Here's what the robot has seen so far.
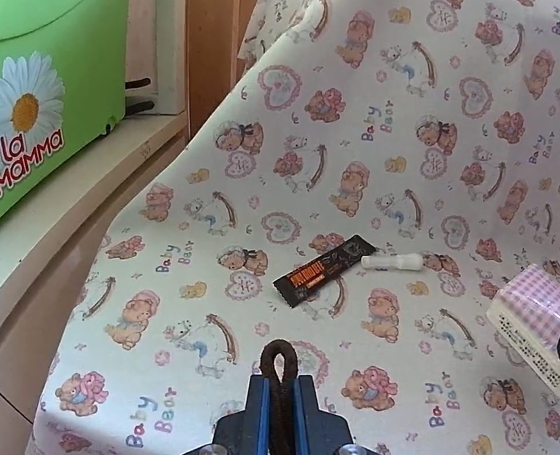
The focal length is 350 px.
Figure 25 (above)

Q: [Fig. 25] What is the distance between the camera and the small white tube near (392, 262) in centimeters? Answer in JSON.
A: {"estimate_cm": 26.3}
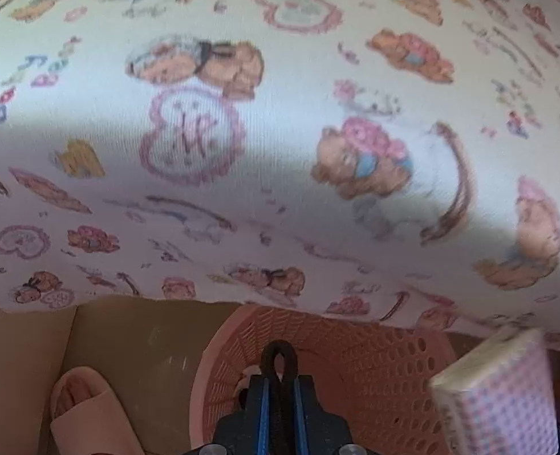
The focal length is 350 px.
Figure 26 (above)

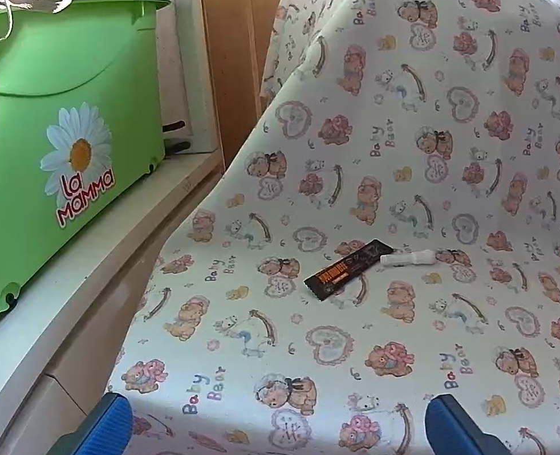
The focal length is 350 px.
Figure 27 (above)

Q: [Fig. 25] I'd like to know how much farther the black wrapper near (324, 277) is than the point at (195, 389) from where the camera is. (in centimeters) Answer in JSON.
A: {"estimate_cm": 7.5}
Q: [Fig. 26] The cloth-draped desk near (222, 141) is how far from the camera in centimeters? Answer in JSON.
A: {"estimate_cm": 7.7}
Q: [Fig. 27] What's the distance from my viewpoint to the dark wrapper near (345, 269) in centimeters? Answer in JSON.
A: {"estimate_cm": 28.7}
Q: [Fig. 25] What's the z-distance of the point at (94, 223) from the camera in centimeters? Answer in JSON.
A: {"estimate_cm": 31.4}
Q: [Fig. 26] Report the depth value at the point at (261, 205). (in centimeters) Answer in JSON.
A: {"estimate_cm": 8.4}
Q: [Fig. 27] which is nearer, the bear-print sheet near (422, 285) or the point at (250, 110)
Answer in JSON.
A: {"estimate": "bear-print sheet near (422, 285)"}
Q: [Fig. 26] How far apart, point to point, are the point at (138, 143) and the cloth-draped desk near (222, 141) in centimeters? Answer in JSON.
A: {"estimate_cm": 2.0}
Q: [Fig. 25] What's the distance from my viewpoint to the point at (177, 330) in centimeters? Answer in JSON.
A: {"estimate_cm": 20.2}
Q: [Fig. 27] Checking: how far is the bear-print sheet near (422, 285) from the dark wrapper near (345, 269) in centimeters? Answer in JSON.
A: {"estimate_cm": 6.8}
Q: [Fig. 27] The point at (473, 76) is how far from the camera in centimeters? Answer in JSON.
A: {"estimate_cm": 27.5}
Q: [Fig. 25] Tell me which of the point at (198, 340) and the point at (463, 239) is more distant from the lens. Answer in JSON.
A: {"estimate": "point at (463, 239)"}
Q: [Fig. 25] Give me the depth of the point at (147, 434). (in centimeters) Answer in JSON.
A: {"estimate_cm": 14.4}
